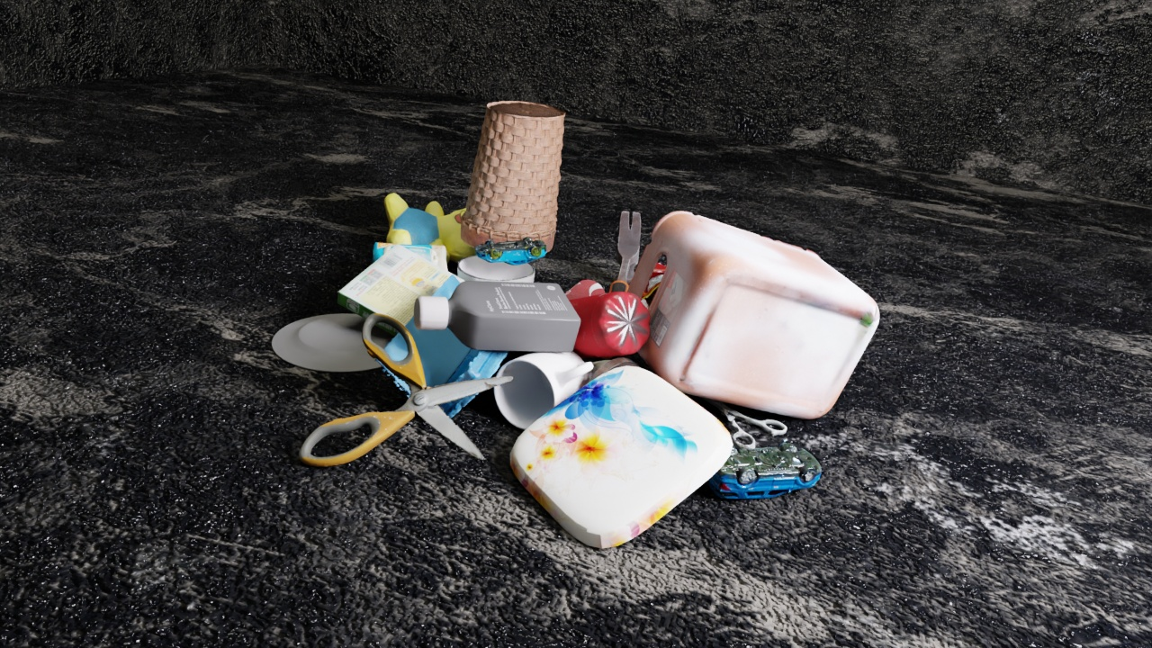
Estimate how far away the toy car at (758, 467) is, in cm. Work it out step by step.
Opposite edges: (709, 480), (822, 471)
Real size ~ 11.6 cm
Apparent size = sqrt((822 - 709)**2 + (480 - 471)**2) = 113 px
Focal length ~ 830 px
Distance from the camera = focal length * real size / apparent size = 830 * 11.6 / 113 = 85.2 cm
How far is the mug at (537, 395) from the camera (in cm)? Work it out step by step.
Opposite edges: (509, 422), (592, 362)
Real size ~ 11.5 cm
Apparent size = sqrt((592 - 509)**2 + (422 - 362)**2) = 102 px
Distance from the camera = focal length * real size / apparent size = 830 * 11.5 / 102 = 93.6 cm
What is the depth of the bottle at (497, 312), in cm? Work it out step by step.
Opposite edges: (414, 313), (580, 318)
Real size ~ 18.3 cm
Apparent size = sqrt((580 - 414)**2 + (318 - 313)**2) = 166 px
Distance from the camera = focal length * real size / apparent size = 830 * 18.3 / 166 = 91.5 cm
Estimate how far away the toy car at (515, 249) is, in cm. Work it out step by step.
Opposite edges: (475, 254), (546, 249)
Real size ~ 10.5 cm
Apparent size = sqrt((546 - 475)**2 + (254 - 249)**2) = 71 px
Distance from the camera = focal length * real size / apparent size = 830 * 10.5 / 71 = 122.7 cm
